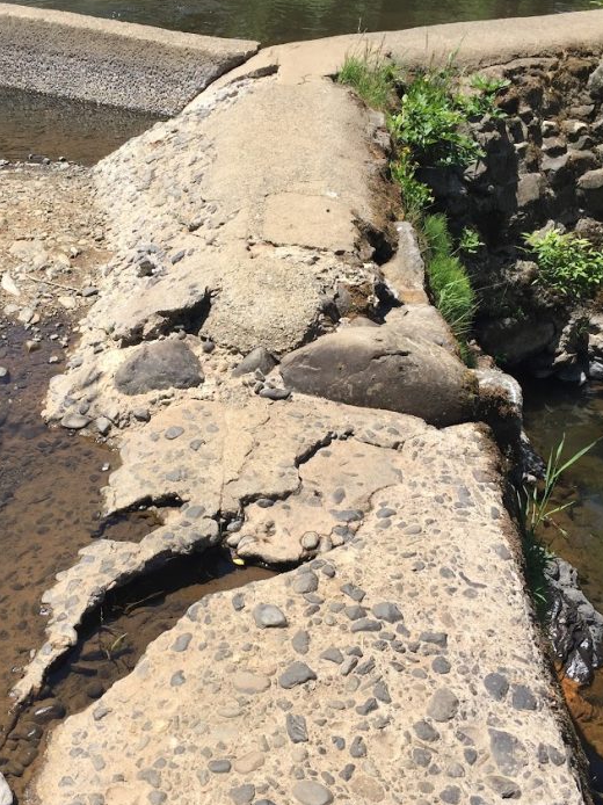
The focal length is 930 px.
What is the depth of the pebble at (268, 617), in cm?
256.2
